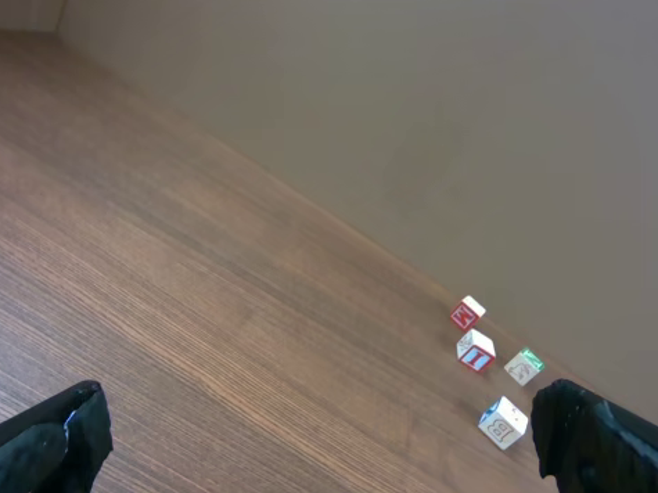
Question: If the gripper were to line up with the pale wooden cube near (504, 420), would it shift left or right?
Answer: right

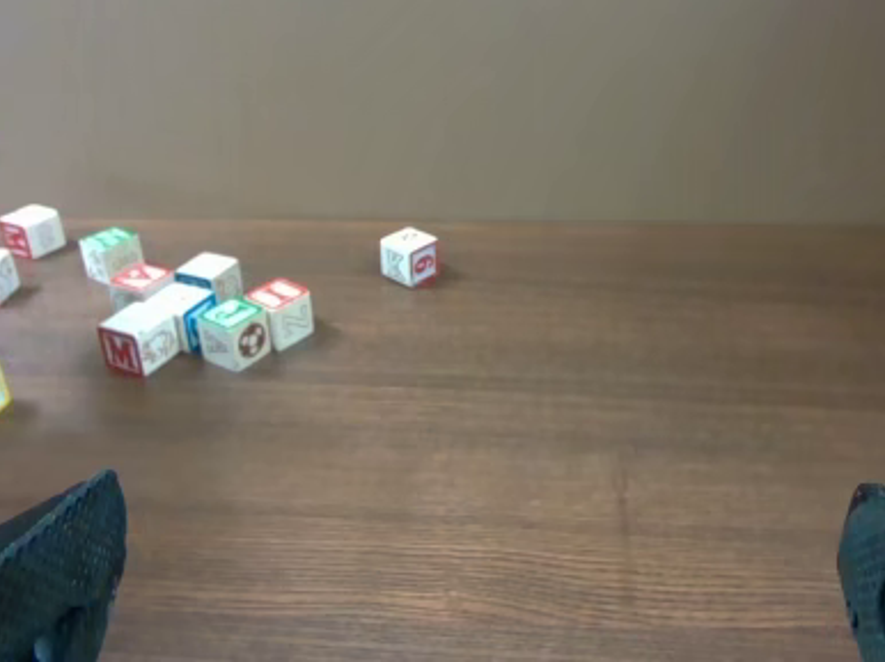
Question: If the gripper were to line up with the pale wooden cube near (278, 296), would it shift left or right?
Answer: left

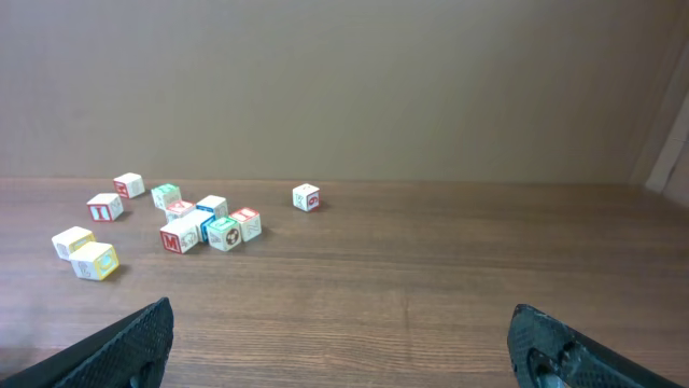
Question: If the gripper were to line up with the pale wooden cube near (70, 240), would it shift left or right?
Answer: left

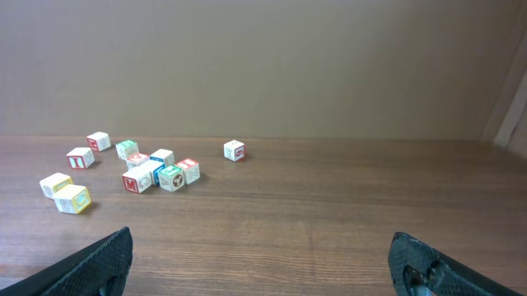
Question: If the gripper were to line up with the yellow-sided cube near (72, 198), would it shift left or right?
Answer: left

